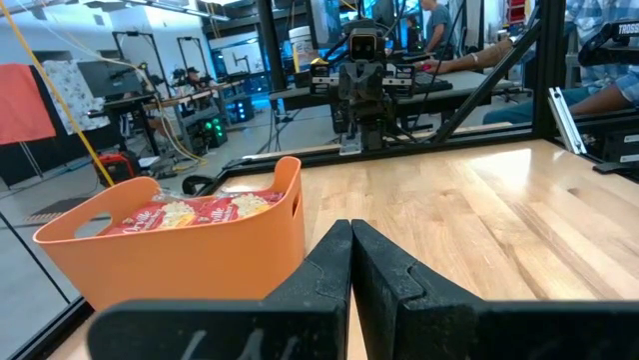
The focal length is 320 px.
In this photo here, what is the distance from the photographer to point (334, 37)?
1036mm

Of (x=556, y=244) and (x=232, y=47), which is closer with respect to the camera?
(x=556, y=244)

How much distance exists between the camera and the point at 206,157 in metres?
4.541

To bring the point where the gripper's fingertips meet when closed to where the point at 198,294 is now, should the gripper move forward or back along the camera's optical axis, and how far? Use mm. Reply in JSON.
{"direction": "forward", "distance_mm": 219}

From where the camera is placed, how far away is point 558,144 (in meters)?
0.649

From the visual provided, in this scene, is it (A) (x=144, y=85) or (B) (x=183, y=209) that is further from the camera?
(A) (x=144, y=85)

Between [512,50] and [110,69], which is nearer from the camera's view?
[512,50]

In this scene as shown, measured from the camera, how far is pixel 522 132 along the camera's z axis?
70.8 cm

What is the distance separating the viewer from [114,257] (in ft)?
1.010

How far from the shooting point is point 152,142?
434.9 centimetres

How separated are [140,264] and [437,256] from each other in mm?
323

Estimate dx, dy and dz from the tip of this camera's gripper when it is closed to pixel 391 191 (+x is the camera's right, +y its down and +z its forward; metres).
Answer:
(0.114, -0.005, 0.467)

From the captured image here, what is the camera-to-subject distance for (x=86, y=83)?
3692 millimetres

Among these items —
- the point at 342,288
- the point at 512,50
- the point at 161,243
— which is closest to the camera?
the point at 342,288

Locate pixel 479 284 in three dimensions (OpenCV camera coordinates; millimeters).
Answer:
(163, 104, 332)

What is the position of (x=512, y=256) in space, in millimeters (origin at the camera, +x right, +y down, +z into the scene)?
(215, 82, 362)

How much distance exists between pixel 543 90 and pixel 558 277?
1.607 feet

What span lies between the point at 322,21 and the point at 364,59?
0.523 m

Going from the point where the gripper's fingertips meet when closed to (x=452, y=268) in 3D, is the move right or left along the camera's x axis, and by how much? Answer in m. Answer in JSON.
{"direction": "right", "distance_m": 0.137}

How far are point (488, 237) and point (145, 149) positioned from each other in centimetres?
498.9

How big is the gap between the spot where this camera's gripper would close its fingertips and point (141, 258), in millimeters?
273

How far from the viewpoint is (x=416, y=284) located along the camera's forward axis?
0.210ft

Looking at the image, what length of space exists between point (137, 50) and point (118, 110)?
3.954ft

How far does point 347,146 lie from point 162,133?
14.746 ft

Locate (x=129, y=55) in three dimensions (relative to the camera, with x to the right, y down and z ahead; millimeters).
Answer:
(-2668, -1772, 4440)

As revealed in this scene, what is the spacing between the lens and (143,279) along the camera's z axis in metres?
0.321

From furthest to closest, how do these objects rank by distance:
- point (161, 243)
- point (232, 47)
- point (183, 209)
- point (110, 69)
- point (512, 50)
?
point (232, 47) → point (110, 69) → point (512, 50) → point (183, 209) → point (161, 243)
